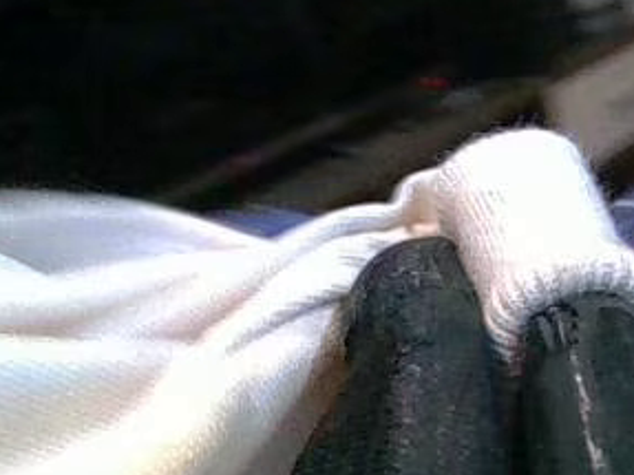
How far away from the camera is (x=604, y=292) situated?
7.7 cm

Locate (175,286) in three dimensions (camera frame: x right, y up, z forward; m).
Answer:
(-0.016, -0.006, 0.109)

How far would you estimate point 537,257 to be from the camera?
0.259 feet

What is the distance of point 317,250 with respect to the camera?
0.103 meters

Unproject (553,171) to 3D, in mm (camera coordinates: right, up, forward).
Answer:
(24, 7, 91)

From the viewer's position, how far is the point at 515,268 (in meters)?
0.079

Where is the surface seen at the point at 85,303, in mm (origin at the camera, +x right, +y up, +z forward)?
(-27, -8, 111)

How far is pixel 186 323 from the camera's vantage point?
0.339 feet

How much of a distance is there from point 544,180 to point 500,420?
0.030 meters

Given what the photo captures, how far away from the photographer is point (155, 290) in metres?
0.110

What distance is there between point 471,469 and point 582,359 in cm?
1.3

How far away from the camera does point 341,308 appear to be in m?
0.094

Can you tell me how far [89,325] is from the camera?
0.107 metres

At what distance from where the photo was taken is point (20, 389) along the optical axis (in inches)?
3.75
